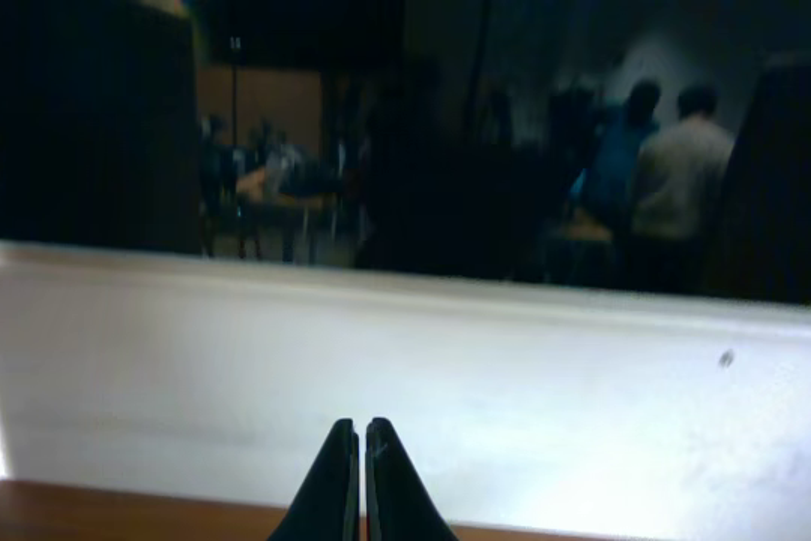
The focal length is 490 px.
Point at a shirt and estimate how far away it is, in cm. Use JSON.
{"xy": [685, 155], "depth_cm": 59.6}
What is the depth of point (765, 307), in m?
0.639
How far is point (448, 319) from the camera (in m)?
0.647
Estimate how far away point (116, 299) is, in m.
0.662
